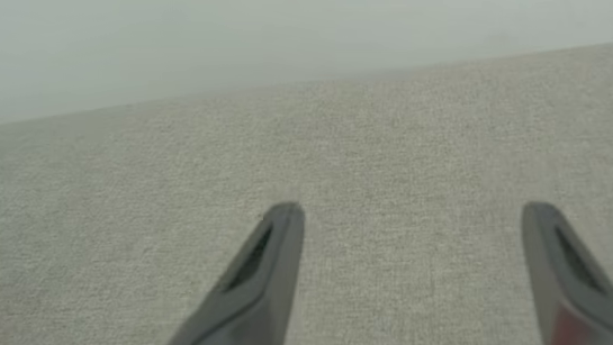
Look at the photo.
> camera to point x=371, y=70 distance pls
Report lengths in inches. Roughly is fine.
It's about 24 inches away.
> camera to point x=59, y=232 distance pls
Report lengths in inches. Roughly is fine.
It's about 14 inches away.
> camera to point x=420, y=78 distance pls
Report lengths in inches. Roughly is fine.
It's about 16 inches away.
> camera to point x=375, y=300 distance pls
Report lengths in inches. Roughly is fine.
It's about 10 inches away.
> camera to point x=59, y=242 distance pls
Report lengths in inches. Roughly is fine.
It's about 13 inches away.
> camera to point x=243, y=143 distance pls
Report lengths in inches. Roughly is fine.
It's about 15 inches away.
